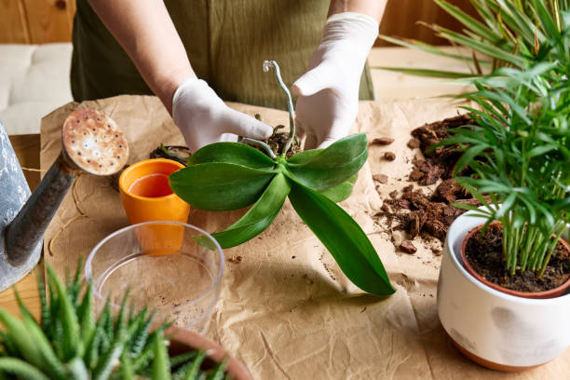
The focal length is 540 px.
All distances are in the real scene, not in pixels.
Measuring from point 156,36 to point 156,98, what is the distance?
0.17 m

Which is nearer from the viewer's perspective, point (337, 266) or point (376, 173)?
point (337, 266)

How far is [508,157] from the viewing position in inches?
21.9

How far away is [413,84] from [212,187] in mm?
1633

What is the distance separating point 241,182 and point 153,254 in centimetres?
16

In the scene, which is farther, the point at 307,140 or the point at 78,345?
the point at 307,140

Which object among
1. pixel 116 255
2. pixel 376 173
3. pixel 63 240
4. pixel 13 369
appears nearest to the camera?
pixel 13 369

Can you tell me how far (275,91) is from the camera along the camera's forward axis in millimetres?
1238

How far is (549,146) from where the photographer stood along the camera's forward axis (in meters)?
0.52

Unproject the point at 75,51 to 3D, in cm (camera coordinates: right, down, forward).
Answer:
(-53, -35, 136)

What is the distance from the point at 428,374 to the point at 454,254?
0.16 metres

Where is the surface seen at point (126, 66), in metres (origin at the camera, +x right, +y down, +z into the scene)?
(-0.37, -0.29, 1.25)

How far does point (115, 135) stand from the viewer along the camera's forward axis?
0.59 m

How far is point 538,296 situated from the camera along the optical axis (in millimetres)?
601

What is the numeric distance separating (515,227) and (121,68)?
100 cm

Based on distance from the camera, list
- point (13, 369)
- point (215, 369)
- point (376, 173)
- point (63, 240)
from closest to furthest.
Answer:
1. point (13, 369)
2. point (215, 369)
3. point (63, 240)
4. point (376, 173)

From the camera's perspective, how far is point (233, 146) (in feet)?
2.59

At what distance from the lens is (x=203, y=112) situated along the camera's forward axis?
0.94 m

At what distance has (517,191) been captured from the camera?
53cm

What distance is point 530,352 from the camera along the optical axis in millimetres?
627

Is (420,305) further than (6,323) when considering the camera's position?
Yes

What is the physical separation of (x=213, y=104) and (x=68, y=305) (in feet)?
1.89

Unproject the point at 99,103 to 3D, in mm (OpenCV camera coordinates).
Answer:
(-387, -180, 1117)
